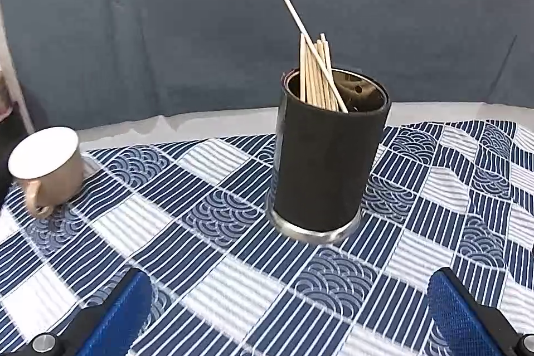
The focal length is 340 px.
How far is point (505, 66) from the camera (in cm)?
62.7
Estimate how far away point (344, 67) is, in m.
0.551
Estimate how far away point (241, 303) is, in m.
0.316
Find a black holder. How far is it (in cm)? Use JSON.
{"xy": [326, 162], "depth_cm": 31.5}
